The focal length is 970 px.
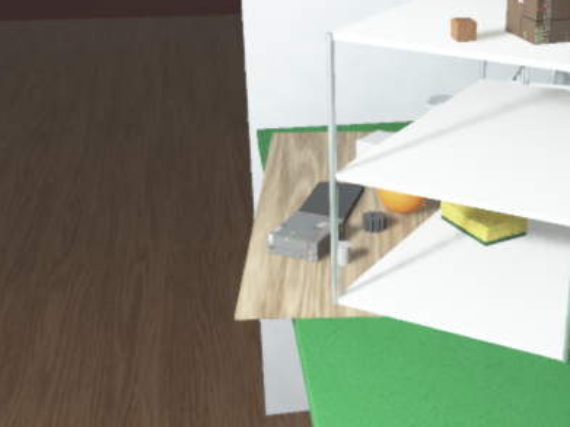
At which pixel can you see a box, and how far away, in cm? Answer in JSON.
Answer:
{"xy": [303, 236], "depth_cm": 128.0}

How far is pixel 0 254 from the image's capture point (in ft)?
9.475

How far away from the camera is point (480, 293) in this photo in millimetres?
1162

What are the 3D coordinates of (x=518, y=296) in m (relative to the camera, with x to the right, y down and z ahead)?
(0.282, 0.102, 1.151)

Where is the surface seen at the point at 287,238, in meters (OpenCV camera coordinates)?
(0.004, 0.033, 1.279)

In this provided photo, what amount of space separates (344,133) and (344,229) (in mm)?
443

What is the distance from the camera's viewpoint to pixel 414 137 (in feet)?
3.968

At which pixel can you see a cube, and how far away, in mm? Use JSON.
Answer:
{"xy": [464, 29], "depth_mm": 988}

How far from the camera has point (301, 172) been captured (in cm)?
157.1

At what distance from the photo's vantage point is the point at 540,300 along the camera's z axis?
113.8 cm

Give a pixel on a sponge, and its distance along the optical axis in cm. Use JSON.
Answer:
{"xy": [484, 223], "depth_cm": 128.2}

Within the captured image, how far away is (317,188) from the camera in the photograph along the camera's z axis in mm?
1484

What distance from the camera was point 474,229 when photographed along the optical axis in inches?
50.98

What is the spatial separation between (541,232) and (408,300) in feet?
0.899

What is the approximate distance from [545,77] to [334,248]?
0.892 meters

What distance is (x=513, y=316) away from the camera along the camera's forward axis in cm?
110.6
